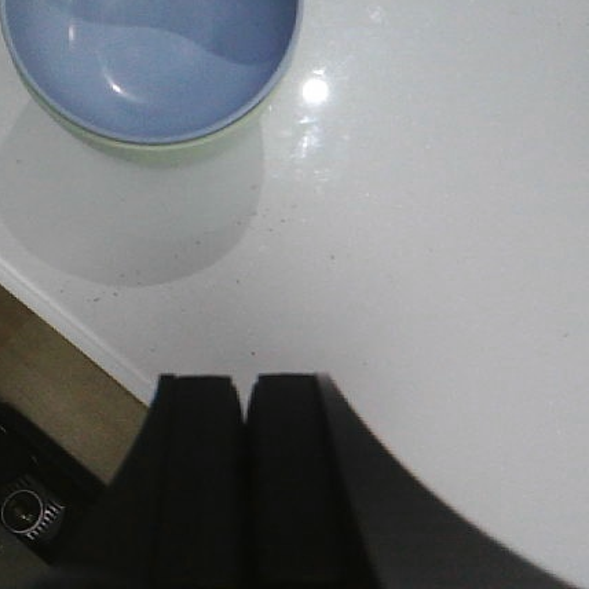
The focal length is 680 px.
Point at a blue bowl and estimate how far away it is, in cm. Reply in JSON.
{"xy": [149, 35], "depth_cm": 36.2}
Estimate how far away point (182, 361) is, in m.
0.326
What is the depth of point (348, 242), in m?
0.349
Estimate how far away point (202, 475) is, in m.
0.087
